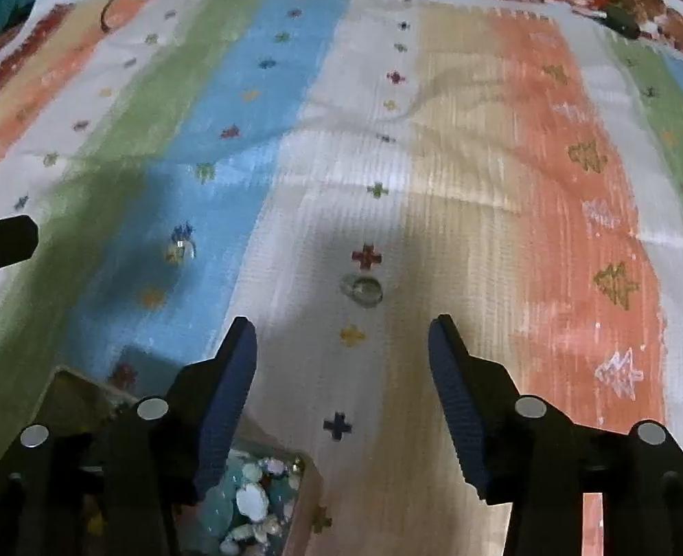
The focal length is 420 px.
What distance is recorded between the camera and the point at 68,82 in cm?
42.4

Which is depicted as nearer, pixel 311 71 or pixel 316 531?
pixel 316 531

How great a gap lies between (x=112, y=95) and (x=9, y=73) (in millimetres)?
304

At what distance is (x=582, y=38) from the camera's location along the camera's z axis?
0.457 metres

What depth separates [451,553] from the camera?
0.624 feet

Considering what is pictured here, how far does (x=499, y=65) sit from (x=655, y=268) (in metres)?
0.282

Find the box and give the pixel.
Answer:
[281,554]

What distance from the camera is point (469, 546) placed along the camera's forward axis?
0.192 m

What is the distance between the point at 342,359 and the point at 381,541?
11.2 centimetres

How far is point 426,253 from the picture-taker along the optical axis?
288 mm

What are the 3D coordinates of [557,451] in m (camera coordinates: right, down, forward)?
(0.039, 0.033, 0.067)

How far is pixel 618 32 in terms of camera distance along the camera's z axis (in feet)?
1.549

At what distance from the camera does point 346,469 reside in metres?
0.220

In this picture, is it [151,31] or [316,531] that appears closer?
[316,531]

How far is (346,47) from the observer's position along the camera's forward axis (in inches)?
16.88

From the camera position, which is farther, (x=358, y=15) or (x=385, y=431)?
(x=358, y=15)

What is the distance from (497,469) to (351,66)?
0.425 metres

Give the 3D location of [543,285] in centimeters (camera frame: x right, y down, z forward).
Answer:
(14.1, 0.8, 27.3)
